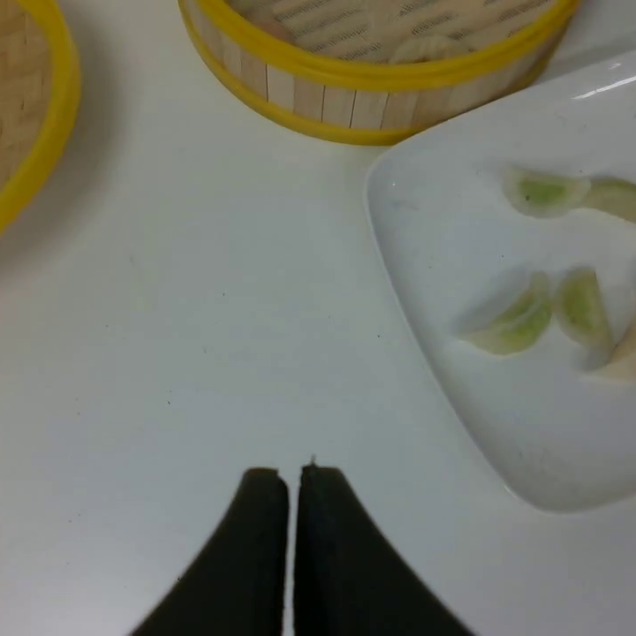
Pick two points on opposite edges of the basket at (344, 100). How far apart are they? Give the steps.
Actual size ≈ 20.1 cm
Edges: (213, 72), (540, 72)
Apparent size = 540 - 213 = 327 px
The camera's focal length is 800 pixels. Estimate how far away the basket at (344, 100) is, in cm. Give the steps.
Distance = focal length · actual size / apparent size = 800 · 20.1 / 327 = 49.2 cm
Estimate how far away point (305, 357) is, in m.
0.459
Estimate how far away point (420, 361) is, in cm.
45.8
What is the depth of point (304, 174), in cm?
49.2
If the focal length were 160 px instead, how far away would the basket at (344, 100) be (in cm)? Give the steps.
Distance = focal length · actual size / apparent size = 160 · 20.1 / 327 = 9.8 cm
